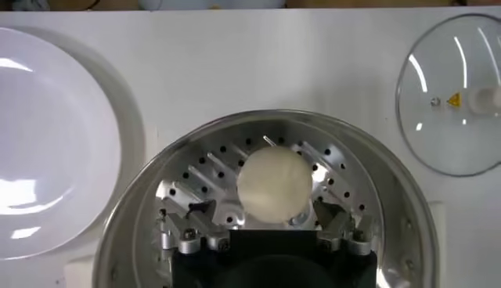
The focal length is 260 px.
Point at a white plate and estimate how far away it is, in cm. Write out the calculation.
Pixel: (59, 139)
Edges: (60, 49), (60, 245)
Size in the image = 245 − 49 = 196 px
Real size ≈ 28.2 cm
Depth = focal length × real size ÷ size in the image = 260 × 28.2 ÷ 196 = 37.4 cm
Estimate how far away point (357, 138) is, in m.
0.21
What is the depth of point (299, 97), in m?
0.43
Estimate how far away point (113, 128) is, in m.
0.37
